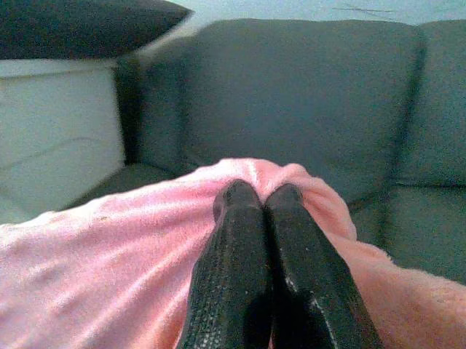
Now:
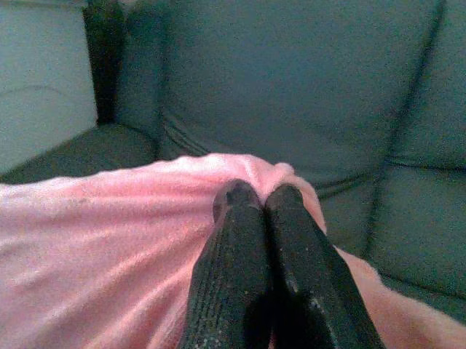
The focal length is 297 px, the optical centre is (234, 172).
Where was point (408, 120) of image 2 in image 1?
[405, 144]
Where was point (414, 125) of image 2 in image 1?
[411, 149]
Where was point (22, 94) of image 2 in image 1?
[65, 146]
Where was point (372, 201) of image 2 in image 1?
[380, 220]
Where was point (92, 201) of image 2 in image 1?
moved
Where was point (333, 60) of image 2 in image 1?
[331, 98]
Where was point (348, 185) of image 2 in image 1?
[356, 207]
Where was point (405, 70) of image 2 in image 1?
[396, 102]
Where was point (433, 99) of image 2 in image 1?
[425, 125]
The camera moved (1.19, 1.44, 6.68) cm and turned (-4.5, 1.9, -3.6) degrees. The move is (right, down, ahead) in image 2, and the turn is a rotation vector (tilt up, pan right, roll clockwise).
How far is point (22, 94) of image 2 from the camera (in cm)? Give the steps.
In image 1: (65, 146)
Lens distortion: small
Without the rotation = (65, 146) rotated by (4.5, -1.9, 3.6) degrees = (52, 110)
Disparity in x = 52 - 22 = 30 px
Pixels from centre = 52 - 234 = -182 px
Depth = (focal length × move right - pixels from centre × move ahead) / disparity = (297 × 1.19 - (-182) × 6.68) / 30 = (353.43 - (-1215.76)) / 30 = 1569.19 / 30 = 52.3 cm
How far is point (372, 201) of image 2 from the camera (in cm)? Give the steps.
In image 1: (380, 220)
Lens distortion: small
Without the rotation = (380, 220) rotated by (4.5, -1.9, 3.6) degrees = (364, 204)
Disparity in x = 364 - 372 = -8 px, too small to triangulate
Depth ≈ 62.5 cm
